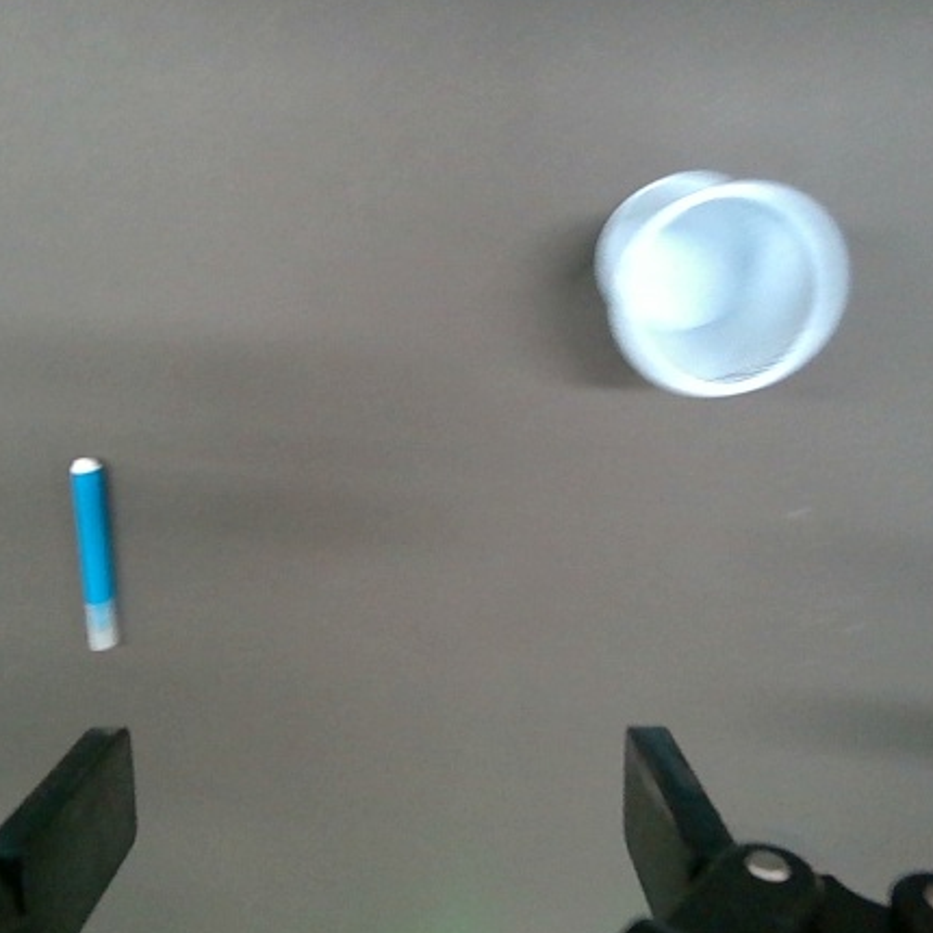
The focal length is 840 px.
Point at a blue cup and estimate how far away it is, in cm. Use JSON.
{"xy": [723, 285], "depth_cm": 43.3}
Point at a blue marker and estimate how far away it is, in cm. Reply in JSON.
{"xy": [94, 554], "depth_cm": 52.8}
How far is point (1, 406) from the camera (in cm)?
50.8
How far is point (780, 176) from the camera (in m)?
0.424
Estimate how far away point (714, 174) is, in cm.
42.6
